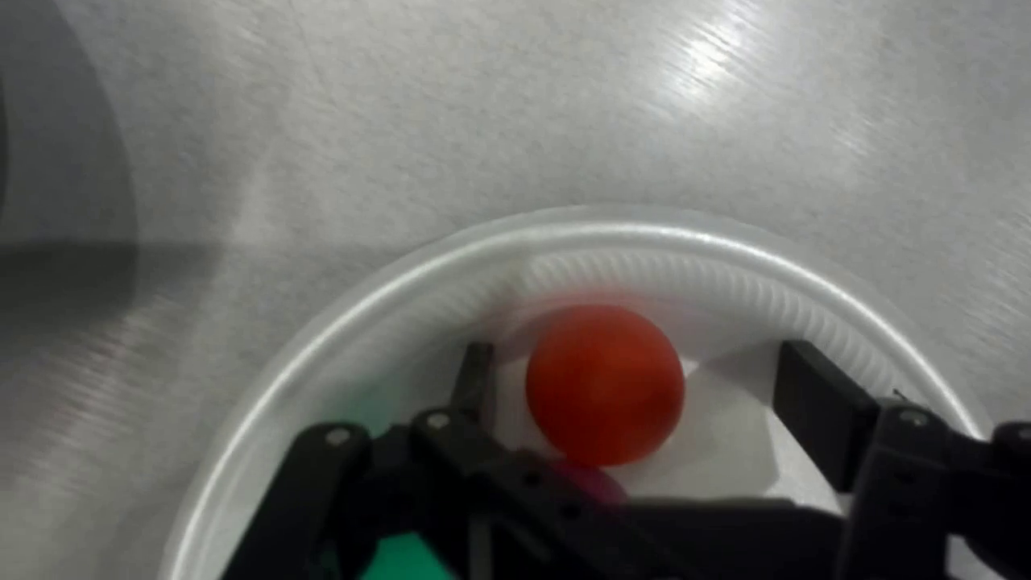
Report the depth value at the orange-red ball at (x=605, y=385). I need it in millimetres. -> 148
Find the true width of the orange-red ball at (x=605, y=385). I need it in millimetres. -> 43
